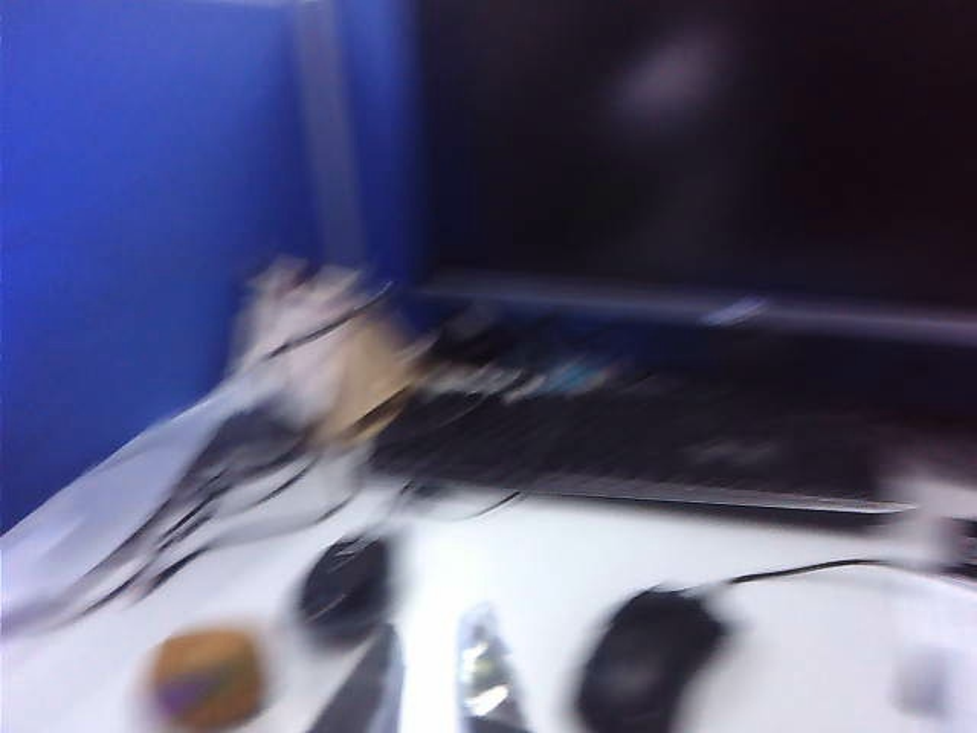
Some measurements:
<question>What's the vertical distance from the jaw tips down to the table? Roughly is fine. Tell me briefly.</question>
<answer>The tips are 0.26 m up.</answer>
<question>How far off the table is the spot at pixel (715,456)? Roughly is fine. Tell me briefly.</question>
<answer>It's 0.04 m up.</answer>
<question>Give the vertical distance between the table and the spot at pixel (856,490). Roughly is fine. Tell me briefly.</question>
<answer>Its height is 0.04 m.</answer>
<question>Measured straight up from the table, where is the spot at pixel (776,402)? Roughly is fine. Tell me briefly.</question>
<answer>It's 0.05 m up.</answer>
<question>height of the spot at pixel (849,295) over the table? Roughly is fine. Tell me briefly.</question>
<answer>Its height is 0.16 m.</answer>
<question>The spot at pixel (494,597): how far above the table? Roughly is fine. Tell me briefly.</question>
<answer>Its height is 0.00 m.</answer>
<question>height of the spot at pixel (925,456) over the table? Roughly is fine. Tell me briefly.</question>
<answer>Its height is 0.00 m.</answer>
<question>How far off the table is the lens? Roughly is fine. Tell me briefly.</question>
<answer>It's 0.33 m up.</answer>
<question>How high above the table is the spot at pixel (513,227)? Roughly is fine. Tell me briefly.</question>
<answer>Its height is 0.20 m.</answer>
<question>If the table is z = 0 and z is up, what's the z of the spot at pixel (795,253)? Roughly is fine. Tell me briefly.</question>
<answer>Its height is 0.19 m.</answer>
